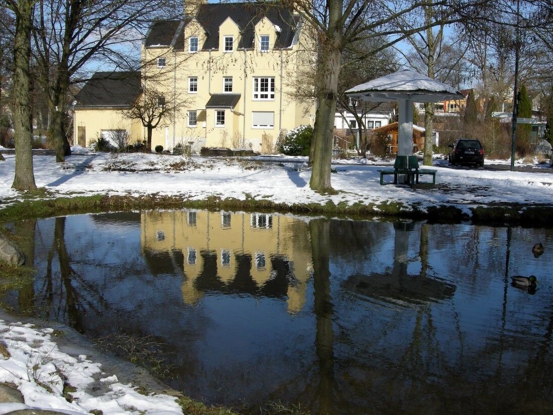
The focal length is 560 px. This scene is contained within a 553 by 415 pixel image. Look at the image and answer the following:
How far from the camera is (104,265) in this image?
9.90m

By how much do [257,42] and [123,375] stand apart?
34.2m

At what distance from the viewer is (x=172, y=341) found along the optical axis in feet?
21.0

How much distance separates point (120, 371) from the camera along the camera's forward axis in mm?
5310

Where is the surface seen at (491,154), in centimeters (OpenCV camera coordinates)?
(1610, -400, 4186)

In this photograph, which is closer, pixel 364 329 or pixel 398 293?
pixel 364 329

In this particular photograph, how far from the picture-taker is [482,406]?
5037 mm

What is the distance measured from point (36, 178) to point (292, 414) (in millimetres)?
18065

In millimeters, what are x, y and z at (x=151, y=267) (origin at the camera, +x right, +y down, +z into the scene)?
(-2202, 1052, 9822)

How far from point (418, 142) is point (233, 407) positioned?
5284cm

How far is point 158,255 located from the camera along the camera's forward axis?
1071 centimetres

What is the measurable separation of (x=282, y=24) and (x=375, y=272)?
41.1 meters

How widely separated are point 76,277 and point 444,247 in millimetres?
7150

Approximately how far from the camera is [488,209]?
15104 millimetres

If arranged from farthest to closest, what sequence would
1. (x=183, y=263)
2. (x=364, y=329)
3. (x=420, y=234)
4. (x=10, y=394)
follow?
(x=420, y=234) > (x=183, y=263) > (x=364, y=329) > (x=10, y=394)

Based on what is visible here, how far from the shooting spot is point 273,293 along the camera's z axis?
838 cm

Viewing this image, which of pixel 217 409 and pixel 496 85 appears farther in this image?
pixel 496 85

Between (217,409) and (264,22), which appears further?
(264,22)

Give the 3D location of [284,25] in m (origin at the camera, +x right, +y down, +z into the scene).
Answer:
(0.64, -15.36, 47.09)

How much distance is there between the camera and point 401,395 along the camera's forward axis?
5229 millimetres

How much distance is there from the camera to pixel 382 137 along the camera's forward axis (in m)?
41.5

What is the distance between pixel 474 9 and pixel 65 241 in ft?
38.3

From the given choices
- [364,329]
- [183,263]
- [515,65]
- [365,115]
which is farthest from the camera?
[365,115]
